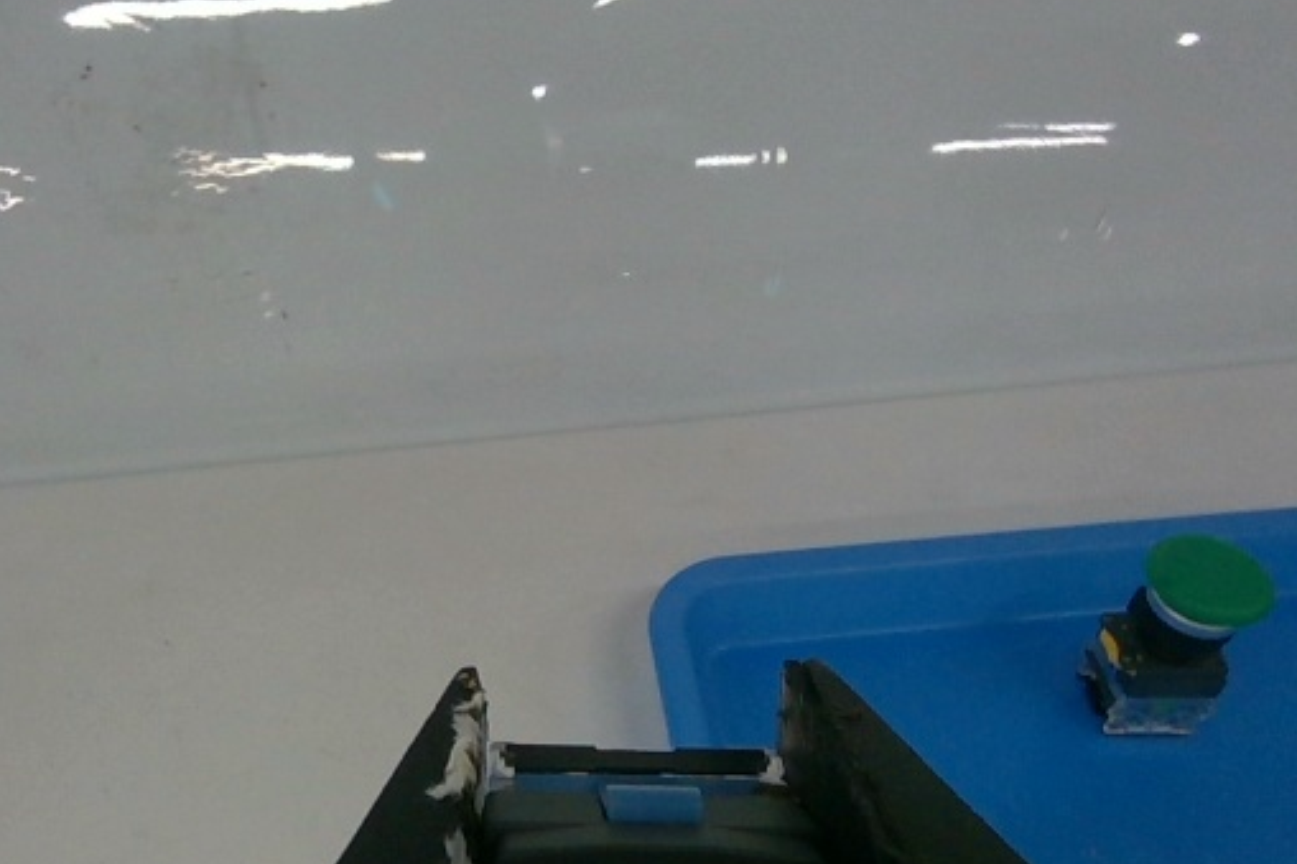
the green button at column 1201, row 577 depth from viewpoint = 0.345 m
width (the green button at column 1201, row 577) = 0.040 m
